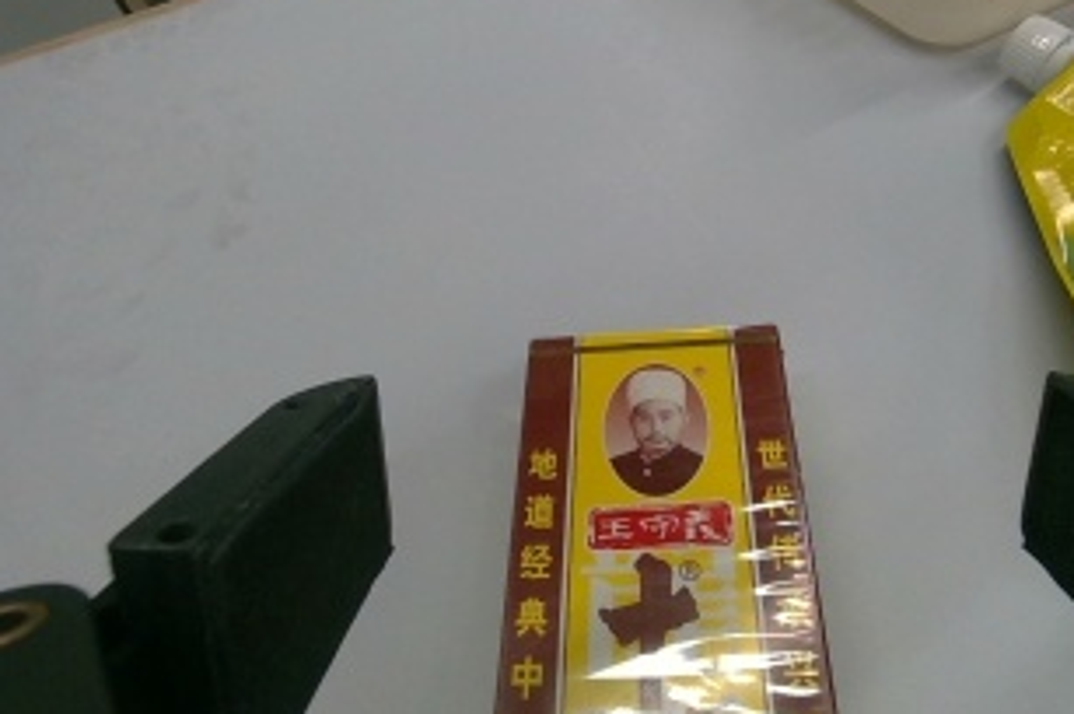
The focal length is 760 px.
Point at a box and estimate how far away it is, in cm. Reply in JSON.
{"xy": [666, 687], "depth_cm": 12.9}
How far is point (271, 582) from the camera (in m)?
0.069
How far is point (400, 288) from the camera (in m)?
0.228
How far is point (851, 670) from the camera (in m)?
0.150
